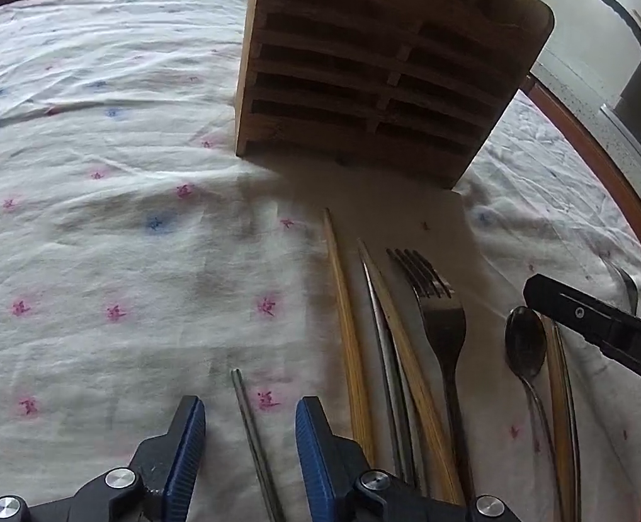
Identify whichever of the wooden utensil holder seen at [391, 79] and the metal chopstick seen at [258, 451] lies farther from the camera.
The wooden utensil holder

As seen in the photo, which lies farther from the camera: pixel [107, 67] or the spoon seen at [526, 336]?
Pixel [107, 67]

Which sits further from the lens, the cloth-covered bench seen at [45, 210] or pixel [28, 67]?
Pixel [28, 67]

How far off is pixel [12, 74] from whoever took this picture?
Approximately 20.3 centimetres

